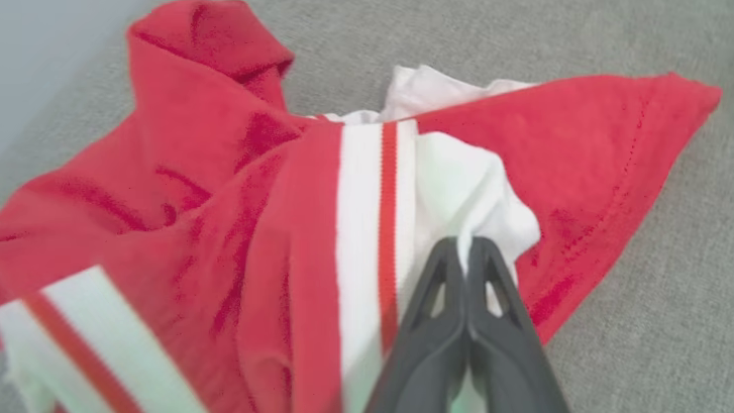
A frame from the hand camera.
I'd like the distance from the camera to pixel (699, 143). Give it in inches. Answer: about 7 inches
What distance is there between pixel (322, 34) and pixel (703, 255)? Give it in inches. Answer: about 7 inches
Give the depth of pixel (76, 197) relative to the camera. Give it in inches. Answer: about 6 inches
